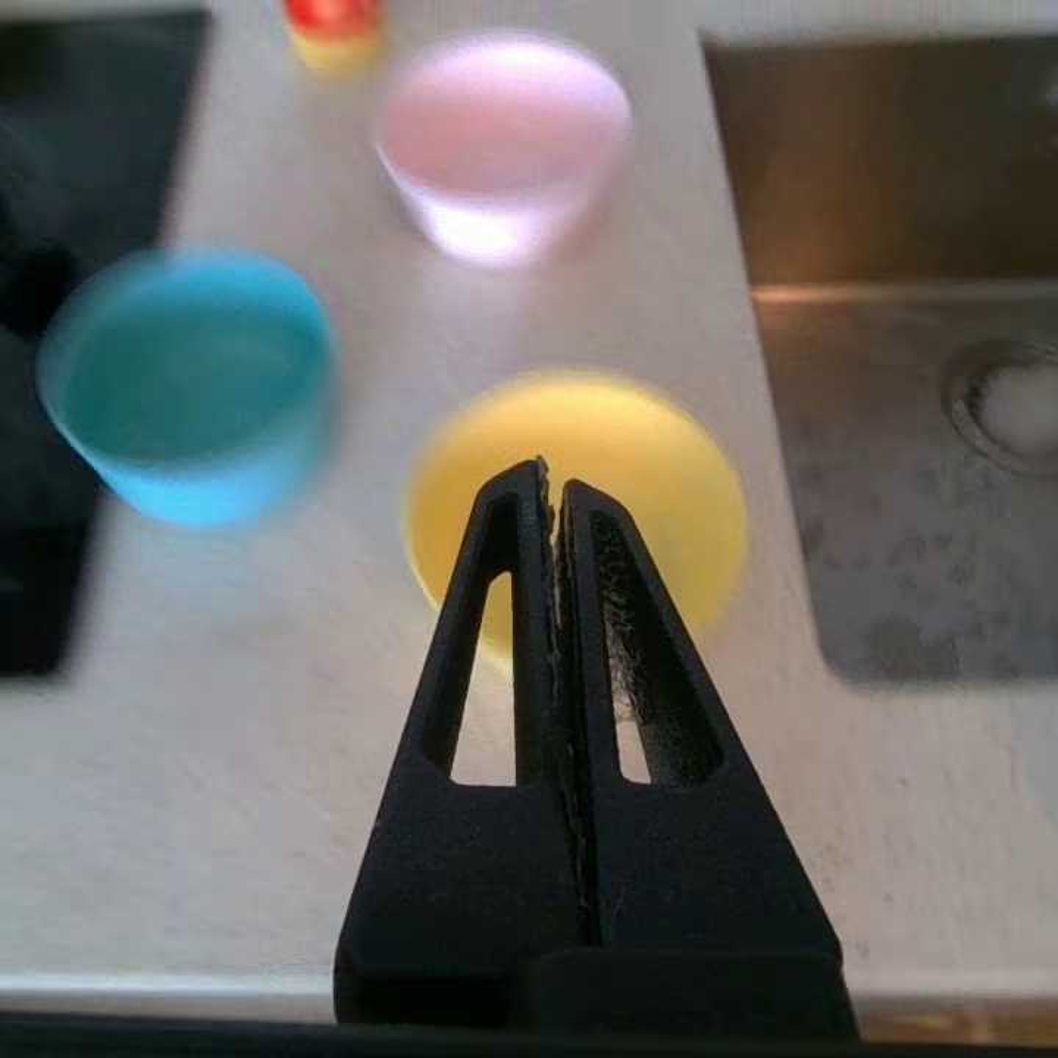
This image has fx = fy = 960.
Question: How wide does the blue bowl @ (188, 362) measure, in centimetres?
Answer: Looks like 12.0cm.

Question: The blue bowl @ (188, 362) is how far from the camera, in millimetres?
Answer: Around 439mm.

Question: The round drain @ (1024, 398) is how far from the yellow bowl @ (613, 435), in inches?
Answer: I'd say 16.4in.

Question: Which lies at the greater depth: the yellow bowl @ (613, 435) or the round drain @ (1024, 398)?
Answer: The round drain.

